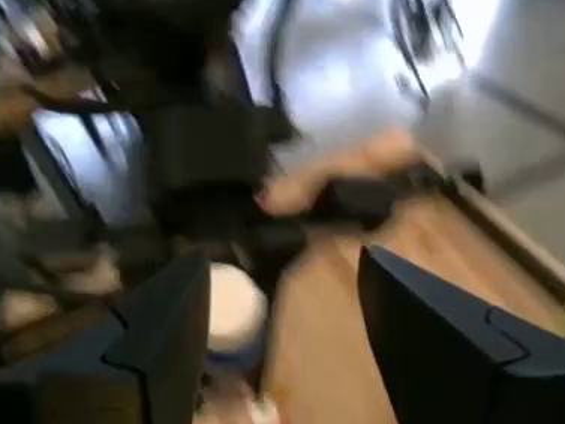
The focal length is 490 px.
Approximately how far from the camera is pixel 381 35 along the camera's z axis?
305.0cm

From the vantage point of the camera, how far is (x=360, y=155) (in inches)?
34.73

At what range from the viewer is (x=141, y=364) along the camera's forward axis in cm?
6.1

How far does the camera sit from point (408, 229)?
2.419 feet

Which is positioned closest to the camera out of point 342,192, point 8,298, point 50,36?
point 342,192

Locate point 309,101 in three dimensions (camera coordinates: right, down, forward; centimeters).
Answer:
(14.4, -61.1, 267.6)

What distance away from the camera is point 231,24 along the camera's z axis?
0.215m

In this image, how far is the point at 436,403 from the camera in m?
0.076

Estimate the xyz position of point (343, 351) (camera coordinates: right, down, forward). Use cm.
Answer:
(7.4, 17.1, 61.7)

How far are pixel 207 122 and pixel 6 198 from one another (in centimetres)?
211.4

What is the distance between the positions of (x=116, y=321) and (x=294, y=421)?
1.777 ft

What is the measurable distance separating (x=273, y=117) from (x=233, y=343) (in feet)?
0.300

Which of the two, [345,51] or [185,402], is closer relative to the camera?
[185,402]

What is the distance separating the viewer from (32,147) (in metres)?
1.533

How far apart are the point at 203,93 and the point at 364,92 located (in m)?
2.501

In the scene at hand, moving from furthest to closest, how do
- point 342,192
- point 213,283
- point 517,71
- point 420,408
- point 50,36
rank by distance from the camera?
point 517,71 → point 50,36 → point 342,192 → point 213,283 → point 420,408

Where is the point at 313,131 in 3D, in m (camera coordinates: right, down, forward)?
(0.153, -0.408, 2.457)

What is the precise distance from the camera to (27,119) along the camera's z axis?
147.0 centimetres

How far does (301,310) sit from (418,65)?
2281 millimetres

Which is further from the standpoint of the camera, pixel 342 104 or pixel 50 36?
pixel 342 104

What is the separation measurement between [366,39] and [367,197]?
305.4cm

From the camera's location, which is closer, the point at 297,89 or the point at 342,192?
the point at 342,192

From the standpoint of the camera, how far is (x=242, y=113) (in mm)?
200
